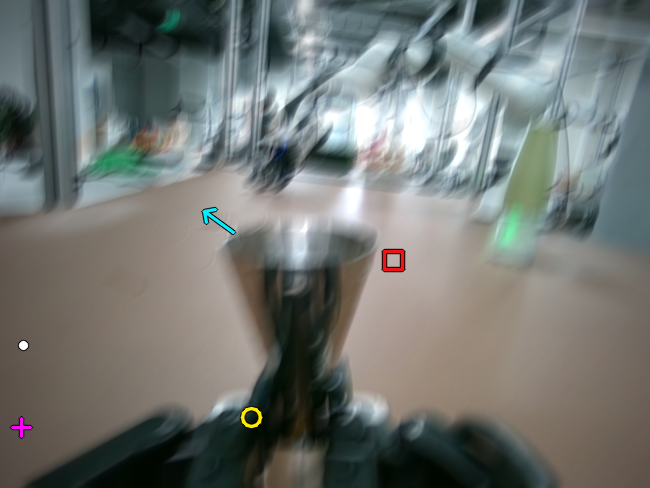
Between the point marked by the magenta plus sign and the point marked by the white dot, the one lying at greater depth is the point marked by the white dot.
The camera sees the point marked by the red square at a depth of sixty-one centimetres.
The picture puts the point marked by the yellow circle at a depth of twelve centimetres.
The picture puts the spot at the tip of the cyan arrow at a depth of seventy-nine centimetres.
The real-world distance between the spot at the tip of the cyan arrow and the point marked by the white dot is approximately fifty-four centimetres.
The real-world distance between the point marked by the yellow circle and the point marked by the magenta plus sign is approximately seventeen centimetres.
